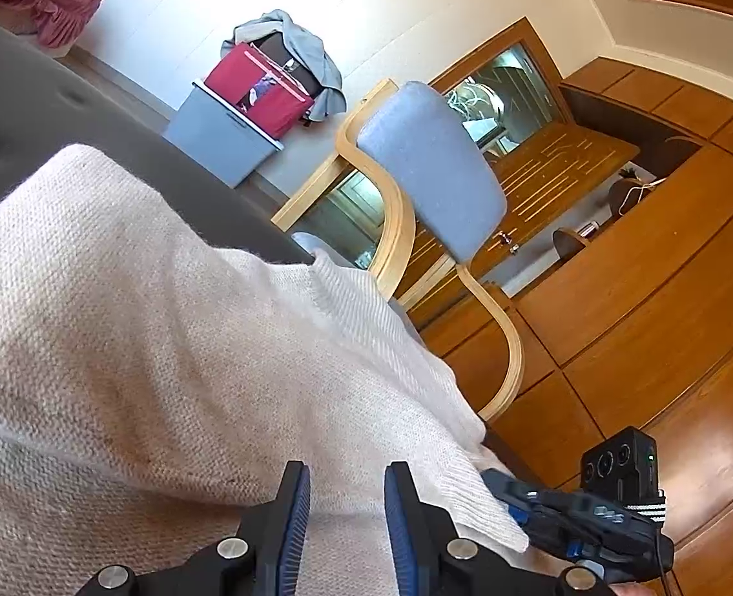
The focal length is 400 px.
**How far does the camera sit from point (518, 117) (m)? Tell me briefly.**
Estimated at 2.62 metres.

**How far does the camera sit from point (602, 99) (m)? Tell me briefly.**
Estimated at 1.90 metres.

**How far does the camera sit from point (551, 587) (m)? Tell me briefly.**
Estimated at 0.06 metres.

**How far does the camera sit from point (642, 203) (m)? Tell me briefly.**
Estimated at 1.38 metres.

